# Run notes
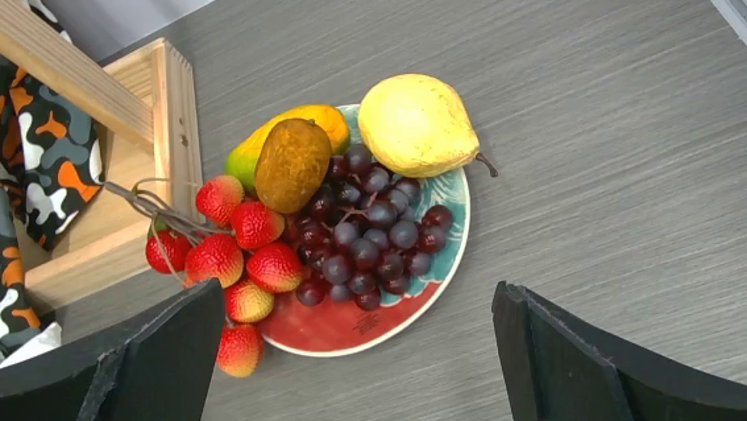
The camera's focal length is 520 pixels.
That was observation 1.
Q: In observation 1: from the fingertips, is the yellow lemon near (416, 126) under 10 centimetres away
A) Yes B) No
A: B
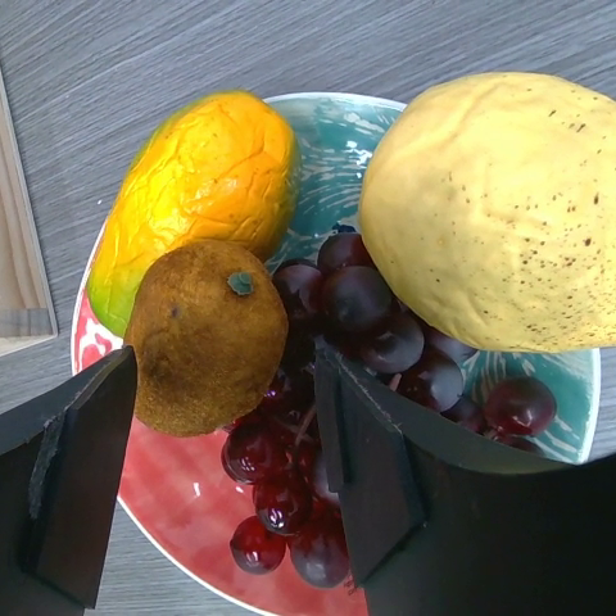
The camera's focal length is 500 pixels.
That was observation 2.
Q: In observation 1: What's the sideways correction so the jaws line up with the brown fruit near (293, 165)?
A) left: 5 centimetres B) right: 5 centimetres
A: A
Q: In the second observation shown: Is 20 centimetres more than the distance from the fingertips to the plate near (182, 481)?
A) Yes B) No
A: A
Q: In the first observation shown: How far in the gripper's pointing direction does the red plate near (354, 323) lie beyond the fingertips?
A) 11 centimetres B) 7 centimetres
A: A
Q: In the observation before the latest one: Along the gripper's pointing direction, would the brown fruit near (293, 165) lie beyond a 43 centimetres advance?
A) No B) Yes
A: A
